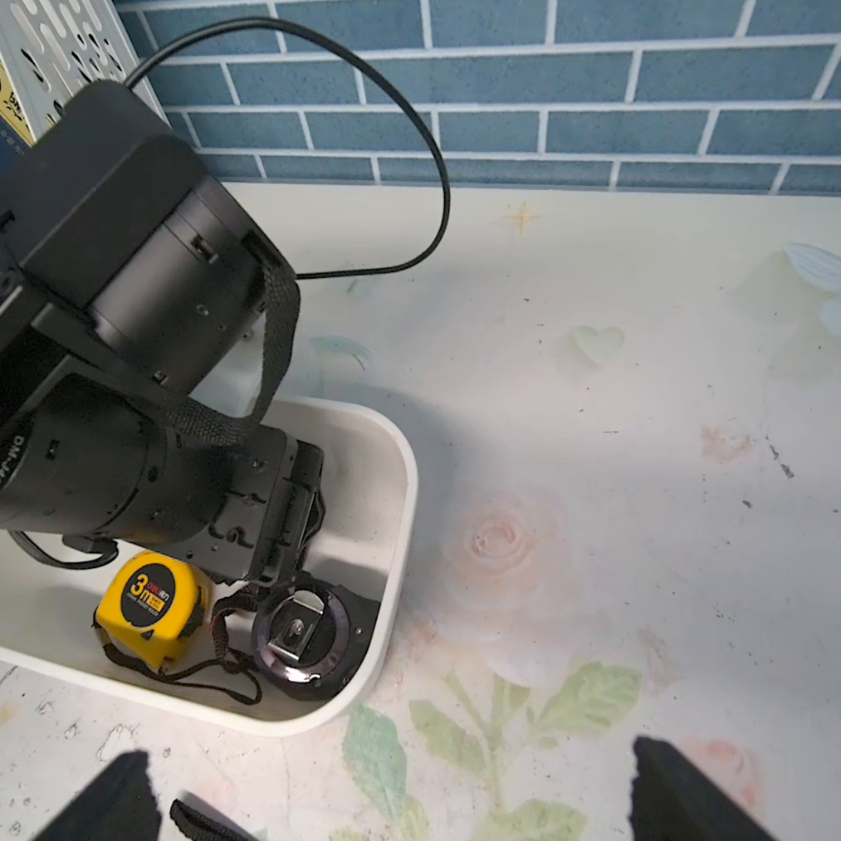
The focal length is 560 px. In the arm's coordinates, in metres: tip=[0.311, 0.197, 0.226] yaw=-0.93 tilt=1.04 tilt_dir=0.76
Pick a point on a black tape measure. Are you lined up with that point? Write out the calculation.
Black tape measure: pixel (310, 635)
Where the gripper would land if lowered straight down: (461, 811)
Offset right in the picture ≈ -0.070 m
Offset up in the picture ≈ 0.071 m
Picture right, in the arm's axes = (cos(yaw), sin(yaw)) = (cos(-0.93), sin(-0.93)) = (0.598, -0.802)
Picture up, in the arm's axes = (-sin(yaw), cos(yaw)) = (0.802, 0.598)
Move = offset right × picture right + offset up × picture up = -0.070 × (0.598, -0.802) + 0.071 × (0.802, 0.598) = (0.015, 0.099) m
New position = tip + move = (0.311, 0.197) + (0.015, 0.099) = (0.326, 0.296) m
Distance to move = √(0.015² + 0.099²) = 0.100 m
Lined up (within 0.02 m)? 0.100 ≥ 0.02, so no
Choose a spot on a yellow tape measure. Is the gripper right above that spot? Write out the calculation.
Yellow tape measure: pixel (151, 606)
Where the gripper would land if lowered straight down: (461, 811)
Offset right in the picture ≈ -0.170 m
Offset up in the picture ≈ 0.092 m
Picture right, in the arm's axes = (cos(yaw), sin(yaw)) = (cos(-0.93), sin(-0.93)) = (0.598, -0.802)
Picture up, in the arm's axes = (-sin(yaw), cos(yaw)) = (0.802, 0.598)
Move = offset right × picture right + offset up × picture up = -0.170 × (0.598, -0.802) + 0.092 × (0.802, 0.598) = (-0.028, 0.191) m
New position = tip + move = (0.311, 0.197) + (-0.028, 0.191) = (0.283, 0.388) m
Distance to move = √((-0.028)² + 0.191²) = 0.193 m
Lined up (within 0.02 m)? 0.193 ≥ 0.02, so no
